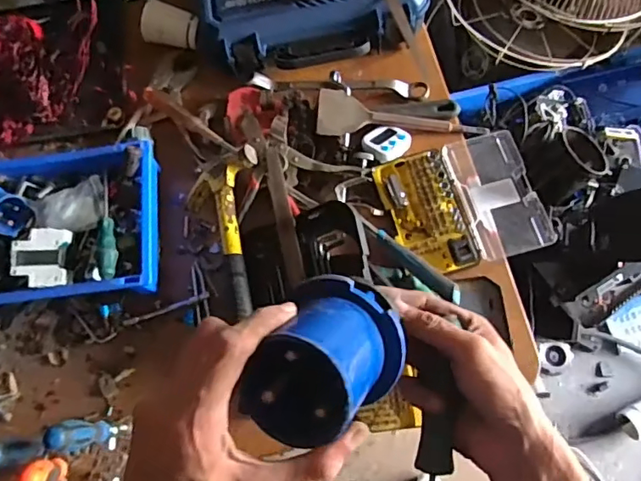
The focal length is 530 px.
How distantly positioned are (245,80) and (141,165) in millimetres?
225

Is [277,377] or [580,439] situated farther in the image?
[580,439]

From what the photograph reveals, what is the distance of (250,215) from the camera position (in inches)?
32.09

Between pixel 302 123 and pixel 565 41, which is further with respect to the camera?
pixel 565 41

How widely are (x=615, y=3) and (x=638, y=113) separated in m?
0.26

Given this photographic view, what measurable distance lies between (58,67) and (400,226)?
588 mm

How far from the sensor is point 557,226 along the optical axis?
995mm

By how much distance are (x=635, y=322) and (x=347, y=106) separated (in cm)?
111.3

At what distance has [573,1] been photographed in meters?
1.18

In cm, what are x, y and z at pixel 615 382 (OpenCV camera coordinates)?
(77.9, 37.3, 137.8)

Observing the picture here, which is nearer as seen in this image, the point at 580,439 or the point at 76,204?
the point at 76,204

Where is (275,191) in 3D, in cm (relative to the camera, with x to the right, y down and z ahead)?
(-6.4, -7.1, 76.9)

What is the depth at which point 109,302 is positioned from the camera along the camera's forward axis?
2.620 feet

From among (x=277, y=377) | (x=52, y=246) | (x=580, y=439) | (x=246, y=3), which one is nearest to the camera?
(x=277, y=377)

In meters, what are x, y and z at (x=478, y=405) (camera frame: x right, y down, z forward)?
(0.107, 0.112, 0.358)

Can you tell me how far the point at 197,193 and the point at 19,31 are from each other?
1.377 feet

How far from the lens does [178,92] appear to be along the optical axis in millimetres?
895

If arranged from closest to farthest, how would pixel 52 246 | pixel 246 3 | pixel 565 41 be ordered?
1. pixel 52 246
2. pixel 246 3
3. pixel 565 41

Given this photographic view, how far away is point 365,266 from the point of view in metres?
0.69

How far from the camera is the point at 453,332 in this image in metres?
0.36

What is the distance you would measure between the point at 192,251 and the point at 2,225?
25.6 centimetres

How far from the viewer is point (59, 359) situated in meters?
0.79

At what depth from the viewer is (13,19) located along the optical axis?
936mm
